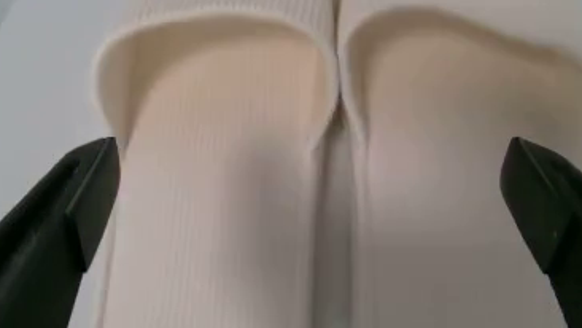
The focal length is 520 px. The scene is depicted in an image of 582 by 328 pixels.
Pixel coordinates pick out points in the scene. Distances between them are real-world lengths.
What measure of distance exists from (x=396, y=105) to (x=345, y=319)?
103 millimetres

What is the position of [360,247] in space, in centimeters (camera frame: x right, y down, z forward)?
(2.9, 3.5, 22.0)

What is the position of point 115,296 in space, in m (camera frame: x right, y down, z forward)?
(-0.074, 0.055, 0.214)

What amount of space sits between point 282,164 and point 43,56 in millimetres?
155

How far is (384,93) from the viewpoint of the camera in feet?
0.822

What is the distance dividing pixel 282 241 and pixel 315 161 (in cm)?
4.1

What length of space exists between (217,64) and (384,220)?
115mm

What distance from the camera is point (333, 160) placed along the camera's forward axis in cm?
23.9

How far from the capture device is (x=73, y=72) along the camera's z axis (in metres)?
0.281

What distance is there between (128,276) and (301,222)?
7.7 cm

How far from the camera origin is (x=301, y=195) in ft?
0.766

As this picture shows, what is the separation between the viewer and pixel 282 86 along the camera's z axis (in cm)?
25.9

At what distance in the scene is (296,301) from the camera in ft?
0.685

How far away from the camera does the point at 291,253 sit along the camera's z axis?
0.219 m

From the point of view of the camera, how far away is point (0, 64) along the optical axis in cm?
28.9

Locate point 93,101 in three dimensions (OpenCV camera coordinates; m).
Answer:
(-0.101, -0.032, 0.263)

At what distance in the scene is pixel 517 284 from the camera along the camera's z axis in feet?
0.682

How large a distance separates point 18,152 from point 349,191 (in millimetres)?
164
